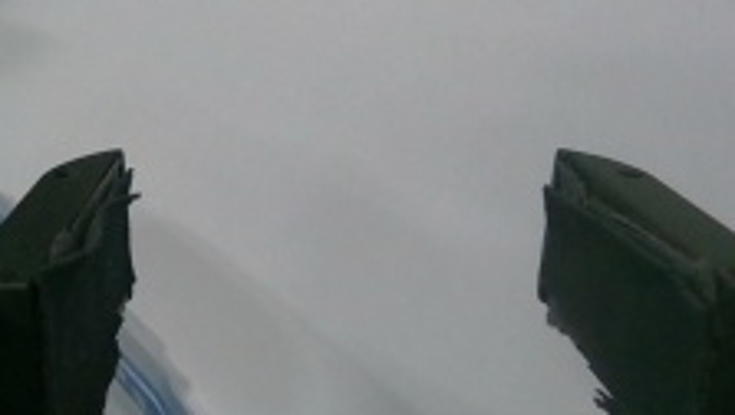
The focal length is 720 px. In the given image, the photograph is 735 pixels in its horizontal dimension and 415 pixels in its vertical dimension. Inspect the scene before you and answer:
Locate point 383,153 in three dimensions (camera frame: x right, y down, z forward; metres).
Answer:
(0.004, -0.016, 0.213)

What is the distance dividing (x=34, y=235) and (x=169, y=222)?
150 mm

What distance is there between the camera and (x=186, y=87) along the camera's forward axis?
0.829 feet

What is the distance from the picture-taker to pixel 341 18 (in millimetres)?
249

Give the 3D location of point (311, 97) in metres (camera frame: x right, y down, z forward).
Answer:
(-0.019, -0.036, 0.233)

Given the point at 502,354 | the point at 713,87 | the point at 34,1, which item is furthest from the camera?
the point at 34,1

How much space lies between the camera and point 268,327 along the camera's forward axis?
193mm

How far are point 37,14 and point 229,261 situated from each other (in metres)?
0.18

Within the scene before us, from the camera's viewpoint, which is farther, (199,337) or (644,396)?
(199,337)

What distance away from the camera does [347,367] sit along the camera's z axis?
18.2 cm

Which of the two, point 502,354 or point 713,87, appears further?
point 713,87

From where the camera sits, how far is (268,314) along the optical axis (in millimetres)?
195

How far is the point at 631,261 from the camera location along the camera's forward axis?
0.08 meters

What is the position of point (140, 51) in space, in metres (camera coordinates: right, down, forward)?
(-0.090, -0.062, 0.271)

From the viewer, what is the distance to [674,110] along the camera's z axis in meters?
0.20

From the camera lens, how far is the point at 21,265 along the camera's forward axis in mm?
68

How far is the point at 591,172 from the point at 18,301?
70 mm

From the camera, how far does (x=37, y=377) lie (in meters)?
0.07

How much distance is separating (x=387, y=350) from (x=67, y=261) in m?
0.12

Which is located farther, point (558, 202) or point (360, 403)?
point (360, 403)

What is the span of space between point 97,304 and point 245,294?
122mm

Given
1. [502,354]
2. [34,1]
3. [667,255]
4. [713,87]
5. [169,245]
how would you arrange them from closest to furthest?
[667,255] < [502,354] < [713,87] < [169,245] < [34,1]
